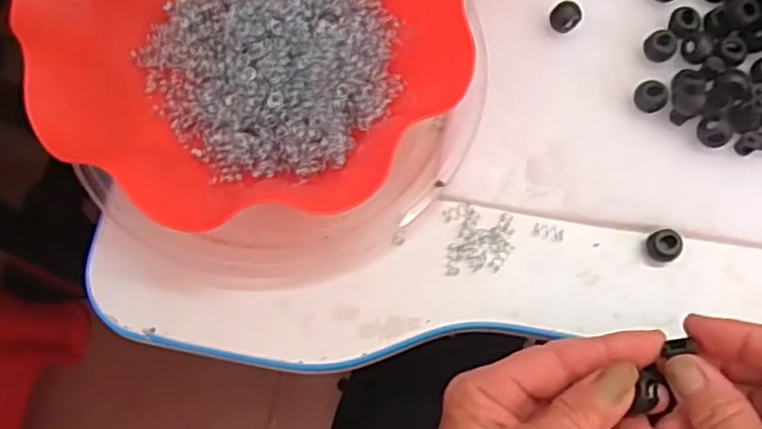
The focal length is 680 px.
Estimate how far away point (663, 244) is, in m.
0.357
